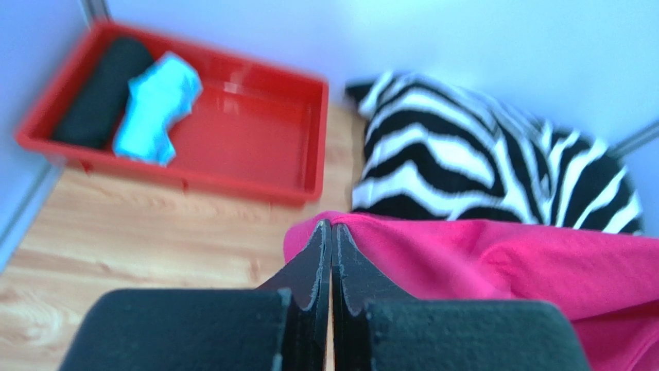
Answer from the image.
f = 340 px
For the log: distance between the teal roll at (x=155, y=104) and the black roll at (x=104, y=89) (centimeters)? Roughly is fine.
About 8 centimeters
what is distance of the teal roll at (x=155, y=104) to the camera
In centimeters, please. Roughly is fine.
About 57 centimeters
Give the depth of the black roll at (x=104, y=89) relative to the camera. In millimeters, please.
About 548 millimeters
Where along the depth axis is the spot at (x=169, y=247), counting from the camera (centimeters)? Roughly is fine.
About 51 centimeters
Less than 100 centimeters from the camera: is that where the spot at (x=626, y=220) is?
Yes
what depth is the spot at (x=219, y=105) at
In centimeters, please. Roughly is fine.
About 68 centimeters
